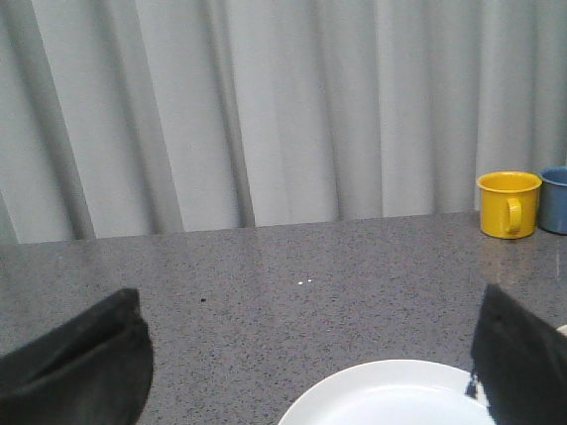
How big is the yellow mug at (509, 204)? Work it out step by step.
True size ≈ 9.3 cm
Edge pixels: (509, 171), (509, 238)
Size in the image = 238 - 171 = 67 px
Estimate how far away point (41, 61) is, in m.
0.703
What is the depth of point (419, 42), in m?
0.646
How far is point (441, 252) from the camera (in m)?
0.617
